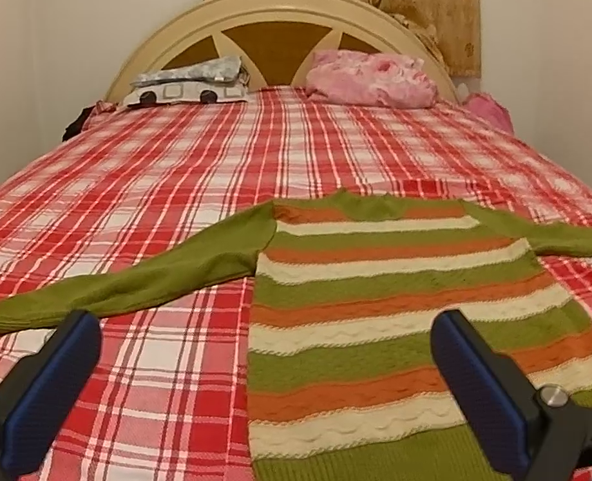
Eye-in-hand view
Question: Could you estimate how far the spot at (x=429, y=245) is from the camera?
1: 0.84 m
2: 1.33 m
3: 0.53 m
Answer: 3

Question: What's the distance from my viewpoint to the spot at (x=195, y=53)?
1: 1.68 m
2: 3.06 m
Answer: 1

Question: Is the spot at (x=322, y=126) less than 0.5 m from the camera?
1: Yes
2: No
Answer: 2

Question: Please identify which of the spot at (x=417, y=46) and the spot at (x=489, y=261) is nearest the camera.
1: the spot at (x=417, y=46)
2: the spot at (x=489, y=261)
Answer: 2

